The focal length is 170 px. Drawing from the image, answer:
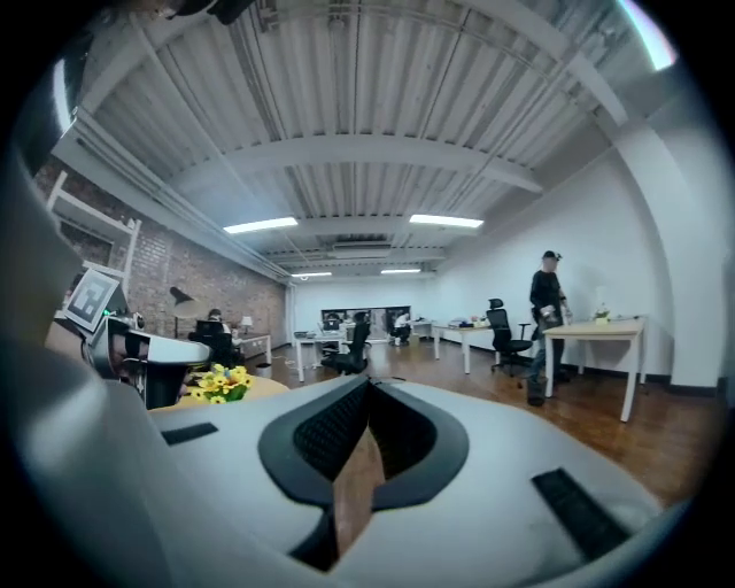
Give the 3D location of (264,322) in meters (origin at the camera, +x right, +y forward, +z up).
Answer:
(-3.026, 4.698, -0.842)

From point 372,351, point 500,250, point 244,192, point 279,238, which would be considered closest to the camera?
point 244,192

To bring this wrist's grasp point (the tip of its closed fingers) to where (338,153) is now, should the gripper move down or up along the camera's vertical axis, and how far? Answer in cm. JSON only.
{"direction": "up", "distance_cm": 151.1}

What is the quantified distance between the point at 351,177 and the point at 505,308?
11.798 feet

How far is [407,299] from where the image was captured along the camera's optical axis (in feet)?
19.006

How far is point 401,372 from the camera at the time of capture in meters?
2.934

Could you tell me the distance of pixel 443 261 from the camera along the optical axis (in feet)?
17.079

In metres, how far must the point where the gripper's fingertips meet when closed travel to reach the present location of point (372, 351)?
5.014

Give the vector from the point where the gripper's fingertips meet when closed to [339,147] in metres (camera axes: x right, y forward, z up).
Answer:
(-0.280, 1.384, 1.580)

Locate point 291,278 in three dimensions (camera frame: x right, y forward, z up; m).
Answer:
(-2.560, 5.599, 0.517)

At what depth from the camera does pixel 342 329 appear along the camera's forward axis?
363.2cm

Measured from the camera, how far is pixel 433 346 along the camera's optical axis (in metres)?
5.022

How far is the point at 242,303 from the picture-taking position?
12.209 ft

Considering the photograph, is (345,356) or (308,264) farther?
(308,264)

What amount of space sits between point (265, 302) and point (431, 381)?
488.4 cm

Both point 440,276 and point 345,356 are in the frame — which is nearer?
point 345,356

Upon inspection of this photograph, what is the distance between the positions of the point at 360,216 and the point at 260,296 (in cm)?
361.8

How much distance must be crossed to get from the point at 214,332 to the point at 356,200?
9.076 feet

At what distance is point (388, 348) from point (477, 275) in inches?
128.38

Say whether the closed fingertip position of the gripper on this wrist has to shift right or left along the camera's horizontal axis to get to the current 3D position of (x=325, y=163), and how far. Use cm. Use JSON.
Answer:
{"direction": "left", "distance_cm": 52.1}

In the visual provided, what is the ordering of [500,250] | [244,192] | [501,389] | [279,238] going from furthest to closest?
[279,238] > [500,250] > [244,192] > [501,389]

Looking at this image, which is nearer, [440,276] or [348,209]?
[348,209]

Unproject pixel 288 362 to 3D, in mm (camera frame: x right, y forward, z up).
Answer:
(-1884, 3844, -1659)

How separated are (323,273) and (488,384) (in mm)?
4962

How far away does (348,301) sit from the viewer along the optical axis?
224.50 inches

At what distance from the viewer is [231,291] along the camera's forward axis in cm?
330.1

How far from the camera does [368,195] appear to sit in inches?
102.98
